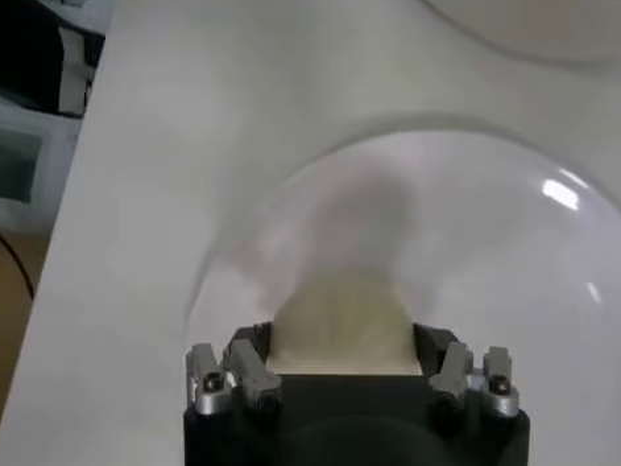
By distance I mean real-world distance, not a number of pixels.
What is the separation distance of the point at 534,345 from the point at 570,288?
45 millimetres

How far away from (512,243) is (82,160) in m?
0.288

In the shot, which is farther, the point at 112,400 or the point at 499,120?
the point at 499,120

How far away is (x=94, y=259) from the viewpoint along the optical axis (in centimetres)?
27.7

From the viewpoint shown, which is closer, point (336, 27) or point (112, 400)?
point (112, 400)

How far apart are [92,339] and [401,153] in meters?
0.227

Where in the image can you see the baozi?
[343,324]

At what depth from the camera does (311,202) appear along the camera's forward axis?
274 mm

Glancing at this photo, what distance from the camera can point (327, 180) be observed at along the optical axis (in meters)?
0.274

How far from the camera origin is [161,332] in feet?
0.899

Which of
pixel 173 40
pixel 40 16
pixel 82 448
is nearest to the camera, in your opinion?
pixel 82 448

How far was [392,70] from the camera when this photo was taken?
300 millimetres

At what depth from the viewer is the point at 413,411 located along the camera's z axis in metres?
0.141

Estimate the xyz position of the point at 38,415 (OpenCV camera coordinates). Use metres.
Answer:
(-0.165, 0.111, 0.265)

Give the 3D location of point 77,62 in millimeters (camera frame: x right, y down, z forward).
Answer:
(-423, -309, 788)

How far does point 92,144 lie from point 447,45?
0.829 ft

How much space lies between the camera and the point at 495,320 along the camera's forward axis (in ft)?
0.915

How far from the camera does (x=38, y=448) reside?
263 mm
